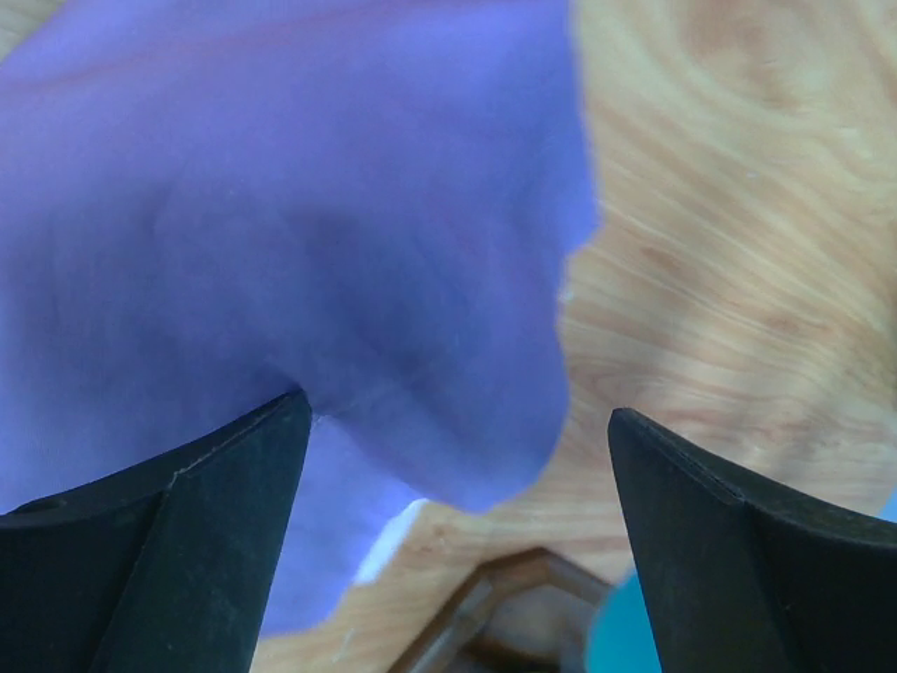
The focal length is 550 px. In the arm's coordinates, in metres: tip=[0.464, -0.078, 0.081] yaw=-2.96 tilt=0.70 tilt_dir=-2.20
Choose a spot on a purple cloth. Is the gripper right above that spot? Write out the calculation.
Purple cloth: at (310, 253)
Where the gripper would land: (364, 328)
Error right in the picture ≈ -0.026 m
Error up in the picture ≈ 0.039 m
Picture right, in the arm's axes = (cos(yaw), sin(yaw)) = (cos(-2.96), sin(-2.96)) = (-0.984, -0.181)
Picture up, in the arm's axes = (-sin(yaw), cos(yaw)) = (0.181, -0.984)
Move = error right · picture right + error up · picture up = -0.026 · (-0.984, -0.181) + 0.039 · (0.181, -0.984) = (0.033, -0.034) m
Target = tip + move = (0.464, -0.078) + (0.033, -0.034) = (0.497, -0.112) m
Distance to move = √(0.033² + (-0.034)²) = 0.047 m
Lined up (within 0.02 m)? 0.047 ≥ 0.02, so no
